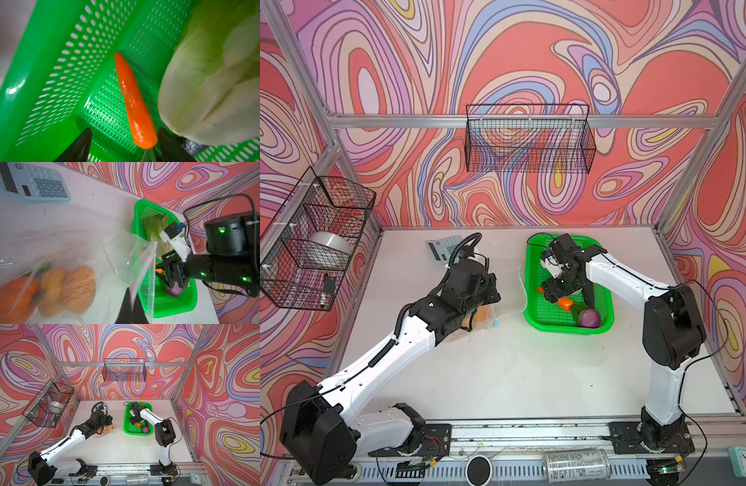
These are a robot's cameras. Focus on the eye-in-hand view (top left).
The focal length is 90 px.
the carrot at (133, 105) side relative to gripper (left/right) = right
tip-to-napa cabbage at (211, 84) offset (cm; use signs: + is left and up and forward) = -7, 5, 0
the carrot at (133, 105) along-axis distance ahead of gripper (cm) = 4
